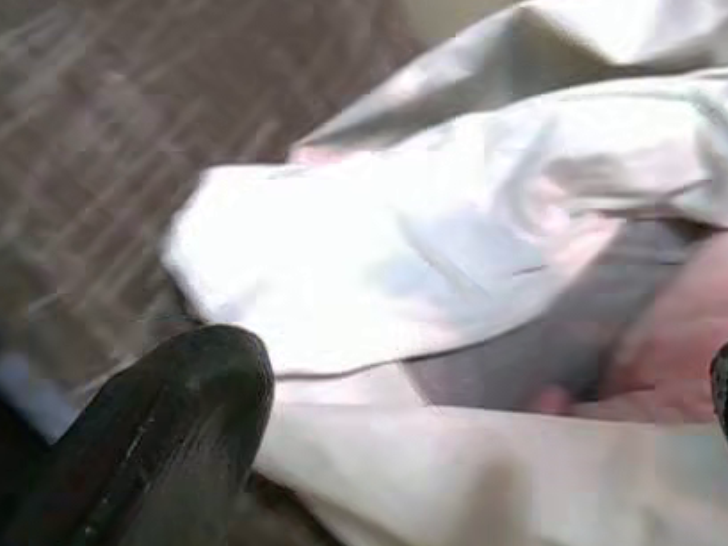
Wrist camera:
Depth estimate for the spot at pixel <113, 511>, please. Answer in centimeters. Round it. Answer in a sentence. Relative to the camera, the spot at pixel <113, 511> sits at a depth of 6 cm.
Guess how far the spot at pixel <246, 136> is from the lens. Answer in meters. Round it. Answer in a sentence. The camera sees the spot at pixel <246, 136> at a depth of 0.43 m.
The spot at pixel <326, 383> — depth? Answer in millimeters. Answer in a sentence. From the viewpoint of this photo, the spot at pixel <326, 383> is 307 mm away.
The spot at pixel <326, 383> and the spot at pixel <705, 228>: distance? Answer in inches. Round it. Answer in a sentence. Measured in 3D, the distance from the spot at pixel <326, 383> to the spot at pixel <705, 228> is 9 in.
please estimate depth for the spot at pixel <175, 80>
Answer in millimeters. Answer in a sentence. The estimated depth of the spot at pixel <175, 80> from the camera is 397 mm.
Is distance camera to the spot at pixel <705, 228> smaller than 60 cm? Yes.
